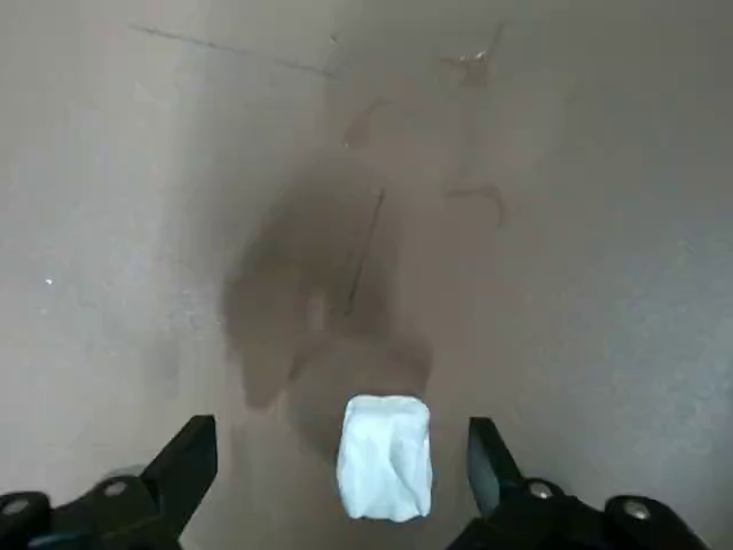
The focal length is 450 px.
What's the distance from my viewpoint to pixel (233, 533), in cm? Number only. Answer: 18.5
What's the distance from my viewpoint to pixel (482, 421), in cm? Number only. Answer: 13.6
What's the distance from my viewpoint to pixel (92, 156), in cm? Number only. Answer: 14.6
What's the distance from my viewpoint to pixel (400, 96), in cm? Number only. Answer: 13.6
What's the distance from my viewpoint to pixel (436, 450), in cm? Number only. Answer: 17.0
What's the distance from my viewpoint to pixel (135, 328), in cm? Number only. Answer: 16.3
